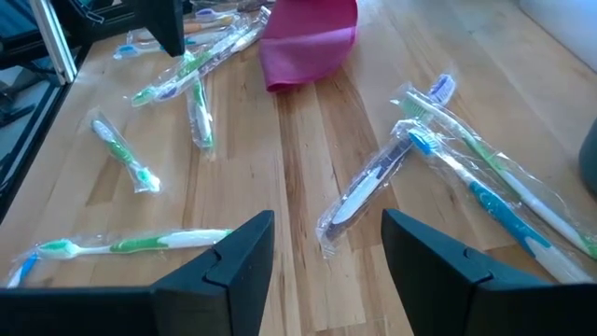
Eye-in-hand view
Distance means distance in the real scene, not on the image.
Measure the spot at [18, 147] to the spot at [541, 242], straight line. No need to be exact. 22 inches
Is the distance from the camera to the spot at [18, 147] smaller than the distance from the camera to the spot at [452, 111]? no
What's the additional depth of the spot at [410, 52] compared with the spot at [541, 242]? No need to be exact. 5 inches
